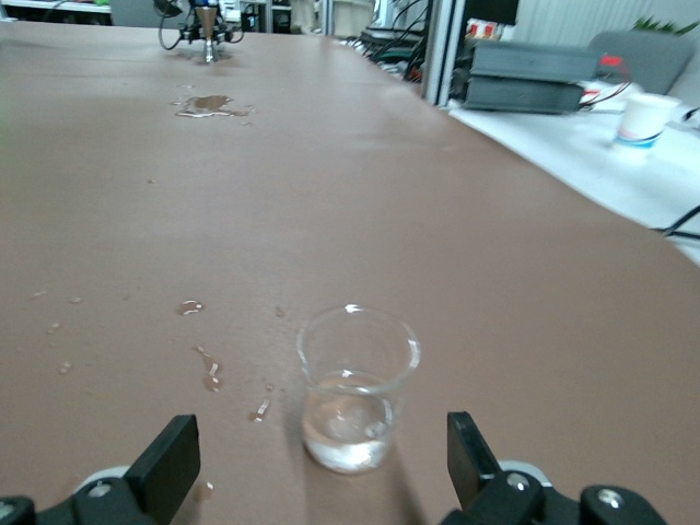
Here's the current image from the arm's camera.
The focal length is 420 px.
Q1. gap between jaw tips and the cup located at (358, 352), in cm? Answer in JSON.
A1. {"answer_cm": 9.1}

